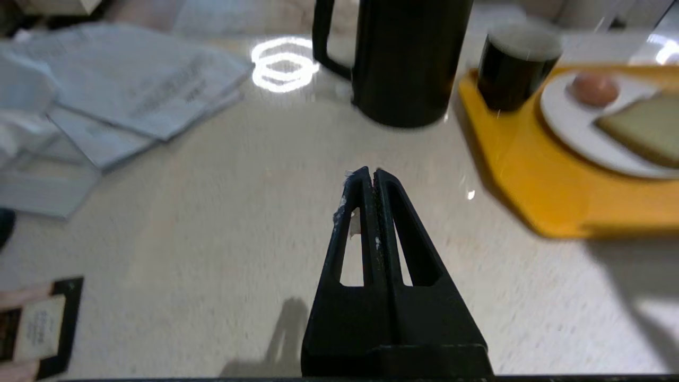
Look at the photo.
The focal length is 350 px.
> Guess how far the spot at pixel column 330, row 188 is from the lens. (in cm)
About 39.9 cm
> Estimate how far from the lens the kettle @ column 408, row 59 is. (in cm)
About 38.5 cm
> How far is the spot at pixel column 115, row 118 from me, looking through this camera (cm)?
About 45.6 cm
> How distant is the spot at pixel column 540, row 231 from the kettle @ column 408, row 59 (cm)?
About 23.6 cm
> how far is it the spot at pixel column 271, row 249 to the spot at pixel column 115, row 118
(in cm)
About 29.9 cm
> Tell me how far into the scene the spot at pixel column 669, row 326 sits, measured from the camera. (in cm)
About 30.9 cm
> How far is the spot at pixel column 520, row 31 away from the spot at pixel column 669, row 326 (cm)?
About 36.7 cm
